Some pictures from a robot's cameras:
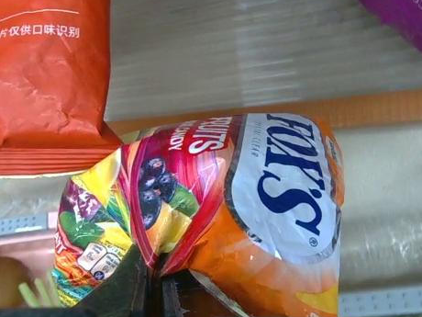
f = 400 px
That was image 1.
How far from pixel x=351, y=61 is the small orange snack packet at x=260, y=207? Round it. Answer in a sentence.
That's roughly 9 in.
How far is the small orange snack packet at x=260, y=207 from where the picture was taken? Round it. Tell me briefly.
Somewhere near 4 in.
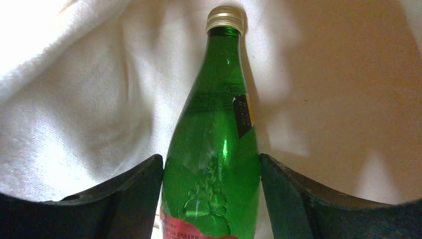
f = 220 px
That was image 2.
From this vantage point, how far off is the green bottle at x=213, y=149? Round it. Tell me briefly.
5 in.
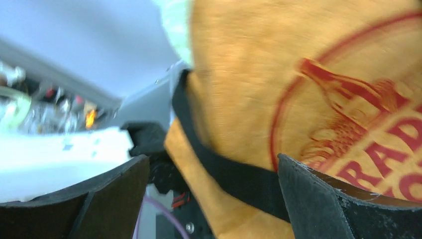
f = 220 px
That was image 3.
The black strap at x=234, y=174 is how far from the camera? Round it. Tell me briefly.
Close to 7 in.
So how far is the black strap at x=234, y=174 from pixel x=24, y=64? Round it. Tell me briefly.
Roughly 21 in.
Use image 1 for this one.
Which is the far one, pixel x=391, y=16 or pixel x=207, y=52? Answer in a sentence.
It's pixel x=207, y=52.
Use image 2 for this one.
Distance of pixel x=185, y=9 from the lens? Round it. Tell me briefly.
Approximately 7 in.
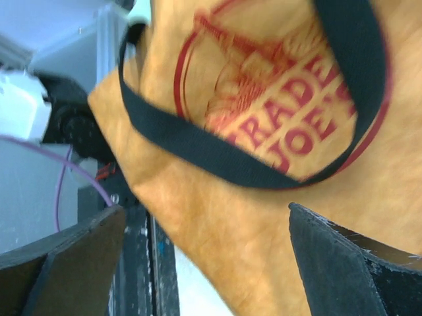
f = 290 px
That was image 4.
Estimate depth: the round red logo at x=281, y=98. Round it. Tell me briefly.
9 in from the camera.
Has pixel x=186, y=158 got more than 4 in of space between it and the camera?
yes
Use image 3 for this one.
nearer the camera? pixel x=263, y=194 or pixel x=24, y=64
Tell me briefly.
Pixel x=263, y=194, I think.
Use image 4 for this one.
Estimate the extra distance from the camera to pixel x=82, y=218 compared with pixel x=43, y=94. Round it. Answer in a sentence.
Pixel x=82, y=218 sits 5 in further back.
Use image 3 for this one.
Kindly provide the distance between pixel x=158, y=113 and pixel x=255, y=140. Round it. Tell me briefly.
15 in or so.
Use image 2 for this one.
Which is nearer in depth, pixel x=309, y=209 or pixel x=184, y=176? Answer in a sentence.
It's pixel x=309, y=209.
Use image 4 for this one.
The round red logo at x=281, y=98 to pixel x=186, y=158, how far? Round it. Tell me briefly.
Roughly 3 in in a straight line.
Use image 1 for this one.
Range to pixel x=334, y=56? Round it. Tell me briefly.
12 in or so.
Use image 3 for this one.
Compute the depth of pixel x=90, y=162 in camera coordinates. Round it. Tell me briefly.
Maybe 9 in.
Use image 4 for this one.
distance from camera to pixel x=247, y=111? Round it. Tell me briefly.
Roughly 9 in from the viewpoint.
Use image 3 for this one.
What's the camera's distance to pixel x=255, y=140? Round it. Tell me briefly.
Looks like 6 in.
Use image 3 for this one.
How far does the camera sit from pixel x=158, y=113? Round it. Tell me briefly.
20 in.
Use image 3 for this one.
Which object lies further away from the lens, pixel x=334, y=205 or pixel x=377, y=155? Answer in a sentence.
I'd go with pixel x=377, y=155.
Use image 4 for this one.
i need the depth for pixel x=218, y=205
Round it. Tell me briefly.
Close to 10 in.
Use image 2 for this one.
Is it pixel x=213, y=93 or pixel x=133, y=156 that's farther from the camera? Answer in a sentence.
It's pixel x=133, y=156.
